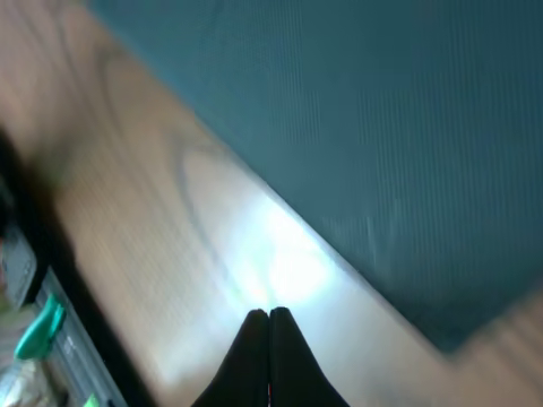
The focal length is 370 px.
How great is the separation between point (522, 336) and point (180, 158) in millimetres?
205

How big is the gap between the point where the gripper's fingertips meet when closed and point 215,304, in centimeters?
14.7

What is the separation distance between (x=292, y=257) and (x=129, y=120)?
16.5 centimetres

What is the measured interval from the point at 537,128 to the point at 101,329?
0.32 metres

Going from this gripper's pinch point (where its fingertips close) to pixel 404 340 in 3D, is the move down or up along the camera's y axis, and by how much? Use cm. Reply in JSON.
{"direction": "down", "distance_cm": 2.9}

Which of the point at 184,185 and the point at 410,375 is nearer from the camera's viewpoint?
the point at 410,375

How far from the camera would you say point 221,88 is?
22.1 centimetres

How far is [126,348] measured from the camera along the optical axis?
0.29 meters

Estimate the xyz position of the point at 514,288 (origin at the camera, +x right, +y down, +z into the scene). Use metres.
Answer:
(0.096, 0.034, 0.146)

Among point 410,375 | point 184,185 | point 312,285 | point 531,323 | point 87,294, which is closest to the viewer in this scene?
point 531,323

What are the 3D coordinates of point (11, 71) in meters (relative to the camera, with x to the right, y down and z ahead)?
(-0.271, -0.138, 0.373)

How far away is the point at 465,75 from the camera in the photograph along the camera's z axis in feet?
0.49

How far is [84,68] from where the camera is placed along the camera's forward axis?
0.30 metres

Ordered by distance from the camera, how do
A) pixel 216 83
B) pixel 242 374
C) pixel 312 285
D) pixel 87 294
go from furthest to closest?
pixel 87 294 > pixel 216 83 > pixel 312 285 > pixel 242 374

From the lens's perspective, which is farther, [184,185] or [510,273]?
[184,185]

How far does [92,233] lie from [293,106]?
213mm

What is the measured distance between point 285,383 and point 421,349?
13.0 centimetres

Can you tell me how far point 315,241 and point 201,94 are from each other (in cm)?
11.7

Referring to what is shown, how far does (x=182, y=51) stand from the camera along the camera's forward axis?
0.777 ft

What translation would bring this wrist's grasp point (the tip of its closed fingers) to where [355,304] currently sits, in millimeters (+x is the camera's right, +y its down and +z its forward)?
(44, 16, 88)

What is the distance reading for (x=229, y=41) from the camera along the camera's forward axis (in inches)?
8.50

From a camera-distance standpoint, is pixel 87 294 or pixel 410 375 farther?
pixel 87 294

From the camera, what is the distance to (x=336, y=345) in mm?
190

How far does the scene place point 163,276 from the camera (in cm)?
26.1

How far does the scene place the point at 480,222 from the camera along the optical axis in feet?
0.50

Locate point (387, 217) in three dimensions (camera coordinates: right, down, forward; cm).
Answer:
(5.4, 0.7, 17.2)

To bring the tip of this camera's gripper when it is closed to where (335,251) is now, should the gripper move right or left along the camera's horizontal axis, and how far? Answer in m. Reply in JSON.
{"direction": "right", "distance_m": 0.035}
